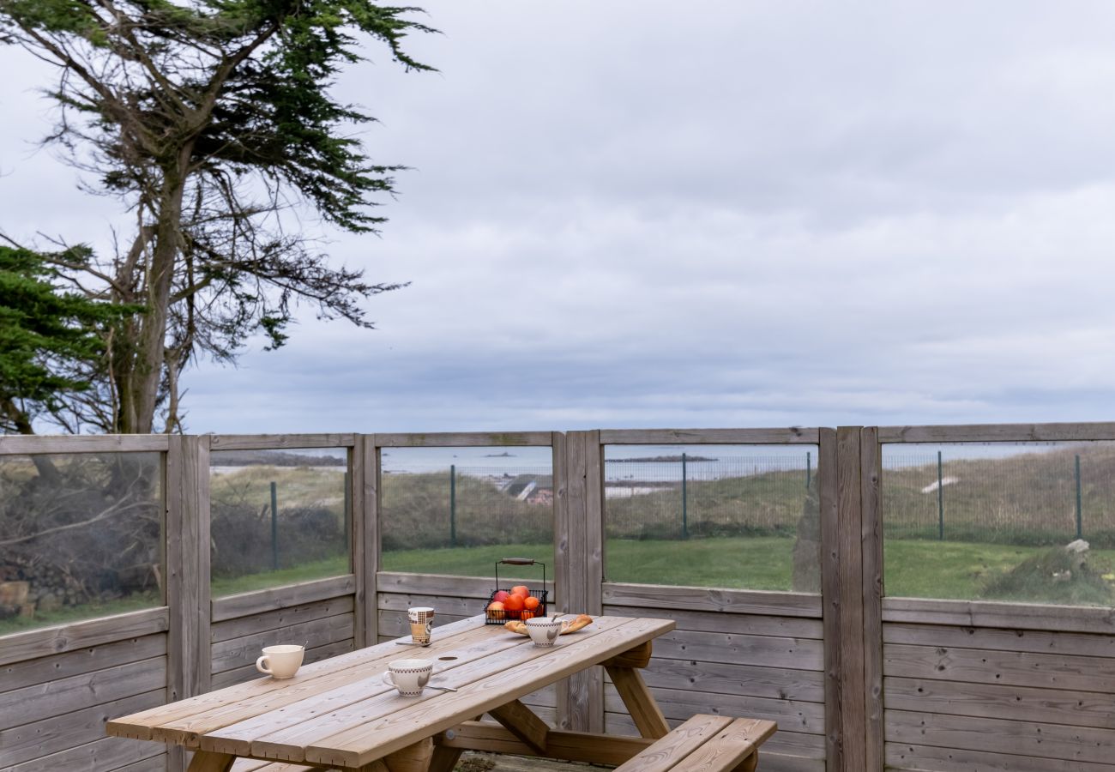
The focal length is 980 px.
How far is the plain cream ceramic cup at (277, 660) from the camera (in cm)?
329.3
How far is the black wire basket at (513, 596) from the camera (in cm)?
425.4
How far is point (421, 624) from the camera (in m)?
3.797
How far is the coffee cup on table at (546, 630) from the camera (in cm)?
375.2
